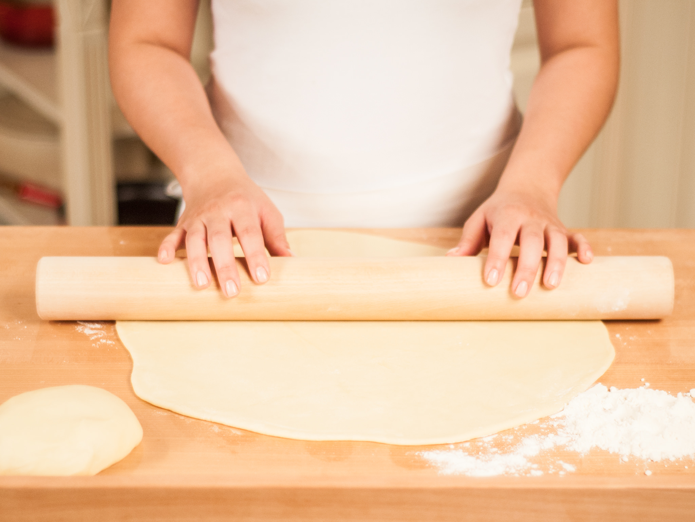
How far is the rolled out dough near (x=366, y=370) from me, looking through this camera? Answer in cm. Roughly 61.2 cm from the viewpoint.
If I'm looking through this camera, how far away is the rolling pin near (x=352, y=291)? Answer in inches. 26.2 in from the camera.
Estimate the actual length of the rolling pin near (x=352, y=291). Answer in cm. 50.2 cm or so.
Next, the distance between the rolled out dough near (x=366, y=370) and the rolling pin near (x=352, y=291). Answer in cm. About 7.8 cm apart.
